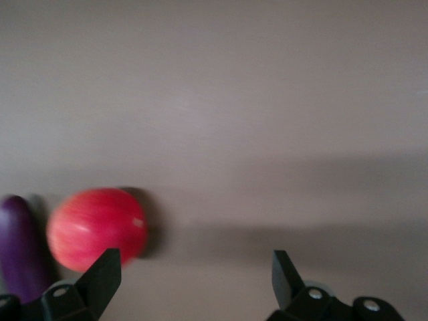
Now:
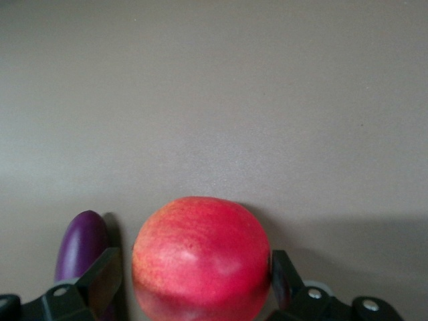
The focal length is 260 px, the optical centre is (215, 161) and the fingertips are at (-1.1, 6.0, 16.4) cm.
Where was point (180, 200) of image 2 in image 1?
[76, 194]
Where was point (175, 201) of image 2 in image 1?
[73, 196]
